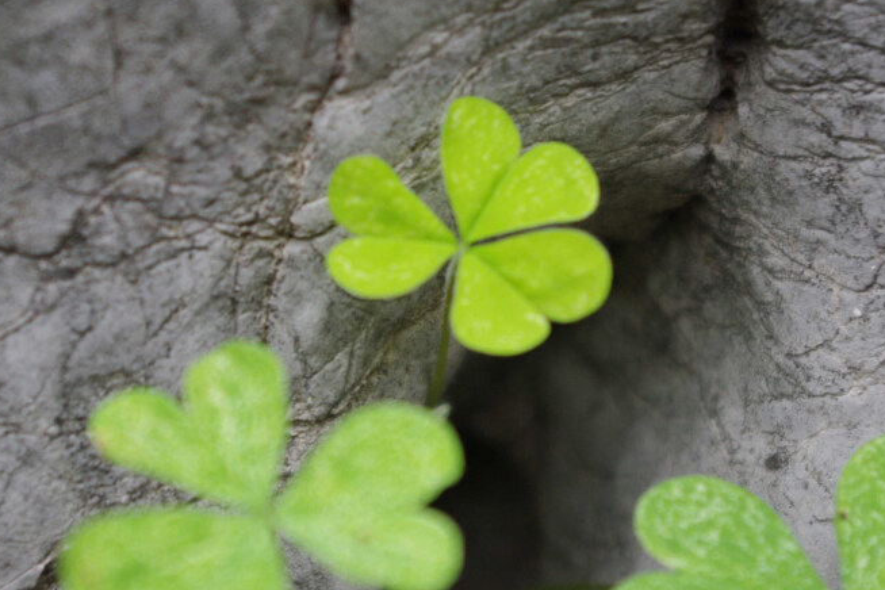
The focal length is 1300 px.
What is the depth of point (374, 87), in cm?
8.1
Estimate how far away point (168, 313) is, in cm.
8.1
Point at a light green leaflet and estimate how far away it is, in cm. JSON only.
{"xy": [485, 228], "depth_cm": 8.1}
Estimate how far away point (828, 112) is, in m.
0.089
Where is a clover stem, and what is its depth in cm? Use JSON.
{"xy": [443, 344], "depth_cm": 8.5}
